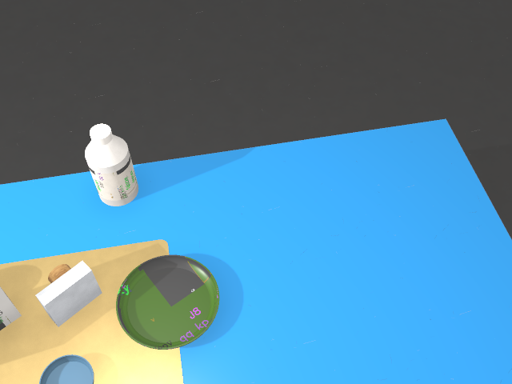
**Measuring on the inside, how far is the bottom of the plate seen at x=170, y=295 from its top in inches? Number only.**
0.5

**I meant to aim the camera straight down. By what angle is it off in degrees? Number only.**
37

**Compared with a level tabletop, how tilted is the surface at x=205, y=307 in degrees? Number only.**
1

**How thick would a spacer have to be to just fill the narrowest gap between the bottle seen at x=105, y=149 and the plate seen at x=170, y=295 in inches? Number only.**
4.8

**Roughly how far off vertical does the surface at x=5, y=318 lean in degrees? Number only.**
0

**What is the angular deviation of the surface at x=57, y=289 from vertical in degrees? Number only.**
89

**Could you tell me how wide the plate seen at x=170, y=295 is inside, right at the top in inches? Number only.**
5.4

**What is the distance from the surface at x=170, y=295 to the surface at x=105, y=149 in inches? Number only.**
9.0

